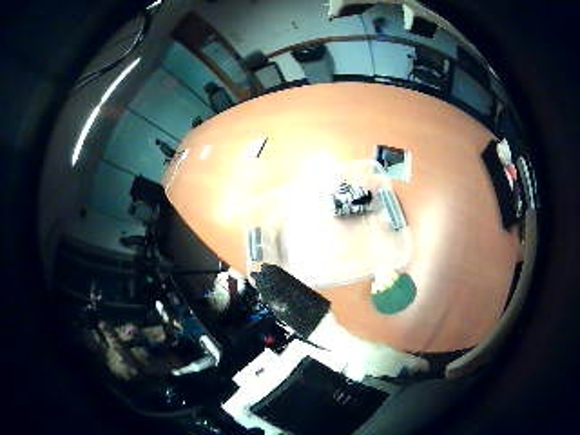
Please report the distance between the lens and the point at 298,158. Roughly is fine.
64 centimetres
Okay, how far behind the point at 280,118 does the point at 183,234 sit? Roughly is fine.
162 centimetres
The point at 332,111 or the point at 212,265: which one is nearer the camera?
the point at 332,111
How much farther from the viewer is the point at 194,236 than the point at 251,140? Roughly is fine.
133 centimetres
